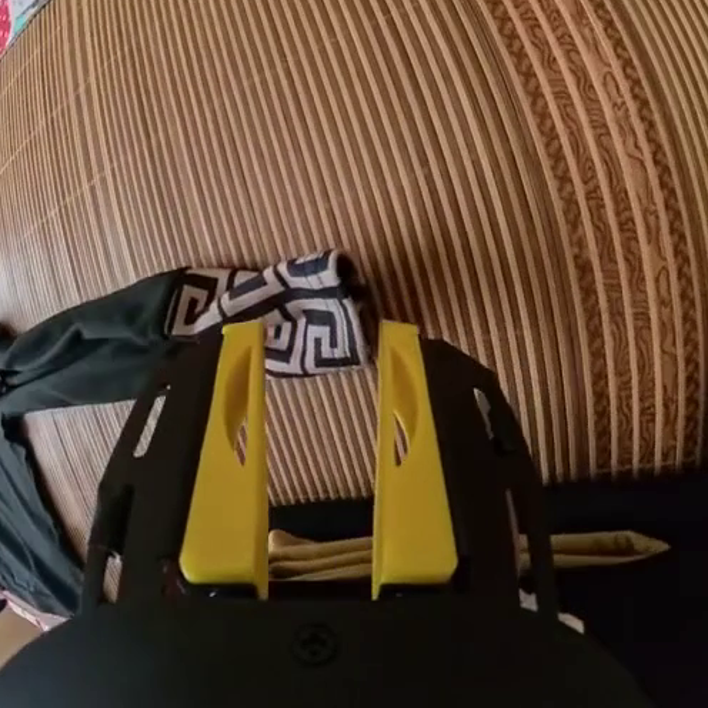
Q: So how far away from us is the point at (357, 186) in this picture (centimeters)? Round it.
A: Roughly 21 centimeters
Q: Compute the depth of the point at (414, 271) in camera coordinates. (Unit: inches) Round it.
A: Roughly 8 inches
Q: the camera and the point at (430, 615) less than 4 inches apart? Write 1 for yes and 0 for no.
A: 1
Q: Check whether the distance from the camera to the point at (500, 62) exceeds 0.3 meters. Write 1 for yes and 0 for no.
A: 0
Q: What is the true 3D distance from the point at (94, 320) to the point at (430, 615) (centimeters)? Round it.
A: Roughly 32 centimeters
